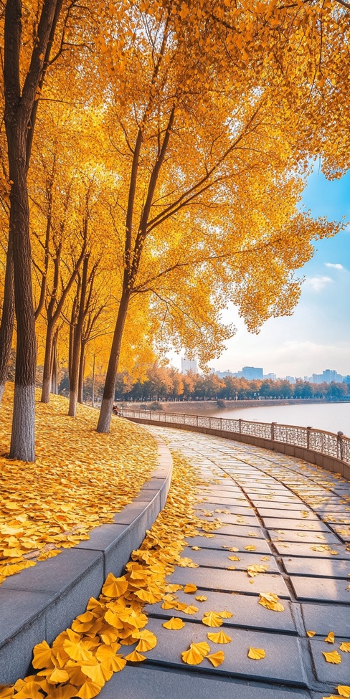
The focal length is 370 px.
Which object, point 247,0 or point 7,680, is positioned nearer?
point 7,680

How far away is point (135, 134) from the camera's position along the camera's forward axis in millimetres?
10553

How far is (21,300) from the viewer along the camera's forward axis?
5.69 meters

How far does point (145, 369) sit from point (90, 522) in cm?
2398

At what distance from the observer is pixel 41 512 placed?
3414 mm

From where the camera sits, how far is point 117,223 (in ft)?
42.1

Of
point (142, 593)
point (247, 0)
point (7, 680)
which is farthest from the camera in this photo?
point (247, 0)

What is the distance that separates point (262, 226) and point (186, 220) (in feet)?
9.16

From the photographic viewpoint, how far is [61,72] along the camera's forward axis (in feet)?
28.7

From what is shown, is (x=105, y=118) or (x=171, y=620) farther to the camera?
(x=105, y=118)

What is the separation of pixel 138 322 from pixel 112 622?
58.6 feet

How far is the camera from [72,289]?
20.1 m

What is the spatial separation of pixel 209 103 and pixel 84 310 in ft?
29.7

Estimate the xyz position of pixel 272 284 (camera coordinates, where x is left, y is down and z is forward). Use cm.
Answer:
(-315, -209, 1190)

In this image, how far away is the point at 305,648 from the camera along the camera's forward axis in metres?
2.16

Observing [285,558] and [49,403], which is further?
[49,403]

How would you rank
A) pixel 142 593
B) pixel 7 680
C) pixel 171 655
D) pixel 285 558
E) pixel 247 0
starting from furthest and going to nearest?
1. pixel 247 0
2. pixel 285 558
3. pixel 142 593
4. pixel 171 655
5. pixel 7 680

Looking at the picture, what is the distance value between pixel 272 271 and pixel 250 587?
33.1ft

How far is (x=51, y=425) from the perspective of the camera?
10.3 m

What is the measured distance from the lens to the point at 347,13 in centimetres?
575

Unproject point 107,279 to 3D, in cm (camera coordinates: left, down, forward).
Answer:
(334, -350, 1831)

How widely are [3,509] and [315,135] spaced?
847 cm

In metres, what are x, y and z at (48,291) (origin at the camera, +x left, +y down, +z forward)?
(5.44, -2.50, 15.79)
